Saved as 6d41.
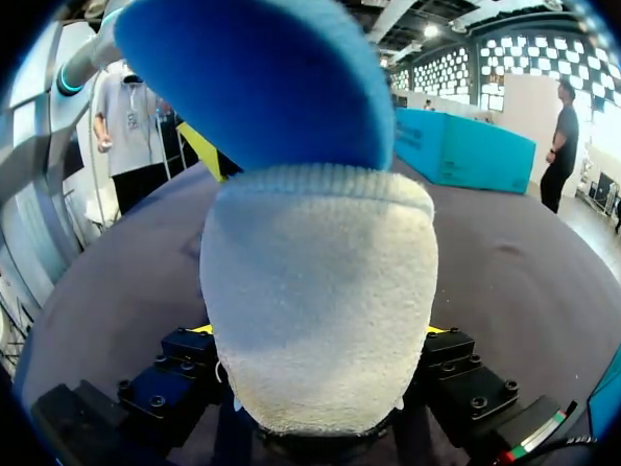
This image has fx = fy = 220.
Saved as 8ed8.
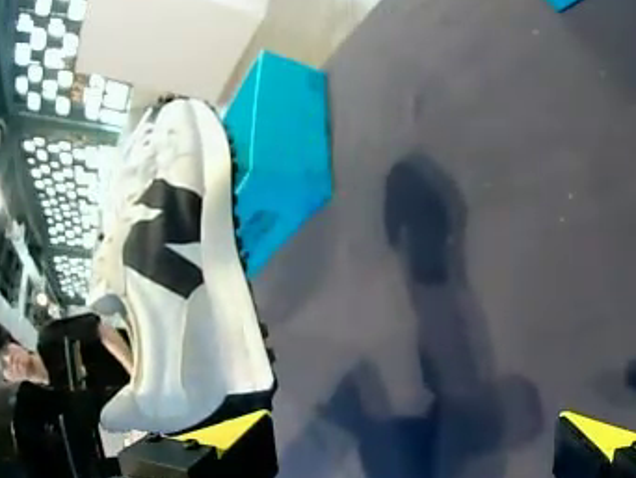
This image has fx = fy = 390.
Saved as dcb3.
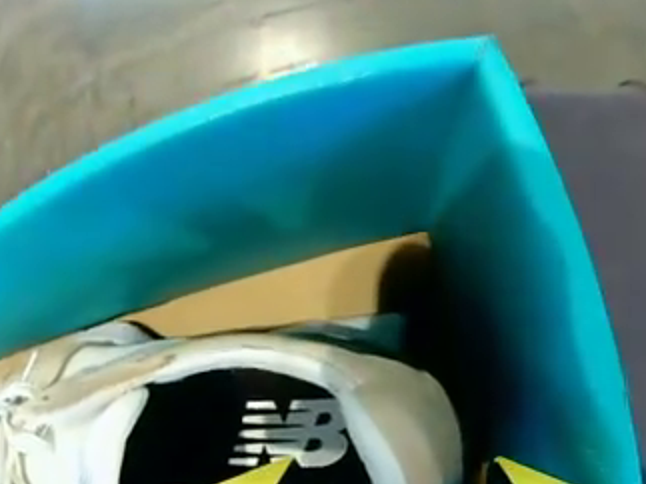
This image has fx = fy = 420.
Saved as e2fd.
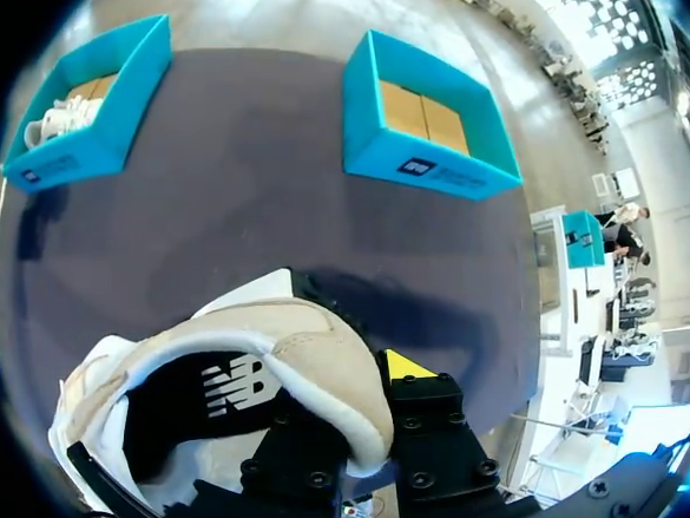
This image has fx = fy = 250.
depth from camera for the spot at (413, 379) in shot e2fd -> About 8.8 centimetres from the camera.
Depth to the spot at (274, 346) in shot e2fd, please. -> About 7.2 centimetres from the camera.
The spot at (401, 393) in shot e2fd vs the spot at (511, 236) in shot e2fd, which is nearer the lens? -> The spot at (401, 393) in shot e2fd is closer to the camera.
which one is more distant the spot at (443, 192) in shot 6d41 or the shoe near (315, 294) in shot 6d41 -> It would be the spot at (443, 192) in shot 6d41.
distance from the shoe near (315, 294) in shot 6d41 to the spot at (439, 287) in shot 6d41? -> Estimated: 15.6 centimetres.
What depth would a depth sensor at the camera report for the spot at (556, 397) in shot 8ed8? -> Close to 24.6 centimetres.
